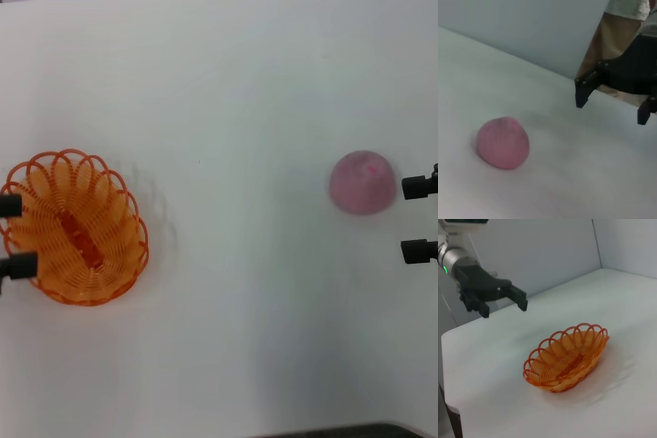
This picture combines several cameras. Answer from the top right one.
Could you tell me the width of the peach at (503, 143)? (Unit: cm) 6.3 centimetres
